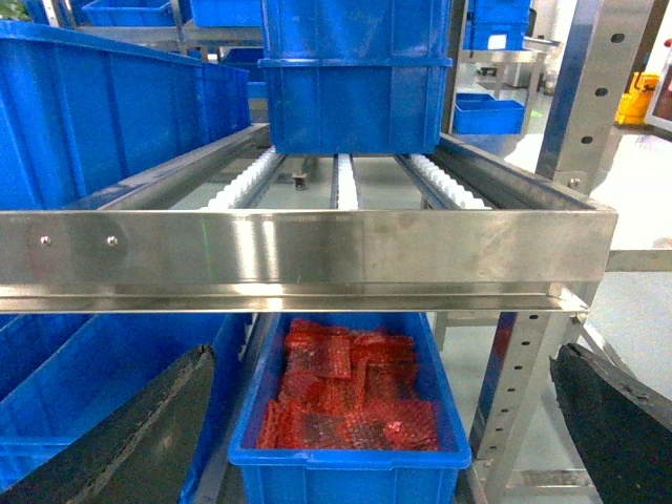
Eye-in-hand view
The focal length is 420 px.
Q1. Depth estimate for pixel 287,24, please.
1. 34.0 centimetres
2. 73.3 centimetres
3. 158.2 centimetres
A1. 2.

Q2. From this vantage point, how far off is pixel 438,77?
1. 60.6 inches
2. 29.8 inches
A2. 2.

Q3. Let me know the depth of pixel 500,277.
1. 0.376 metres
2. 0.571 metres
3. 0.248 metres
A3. 1.

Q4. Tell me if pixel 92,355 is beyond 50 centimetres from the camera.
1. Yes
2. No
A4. 1.

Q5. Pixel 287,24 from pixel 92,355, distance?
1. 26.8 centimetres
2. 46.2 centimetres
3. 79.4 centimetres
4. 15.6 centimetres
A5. 3.

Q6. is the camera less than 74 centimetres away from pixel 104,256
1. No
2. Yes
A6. 2.

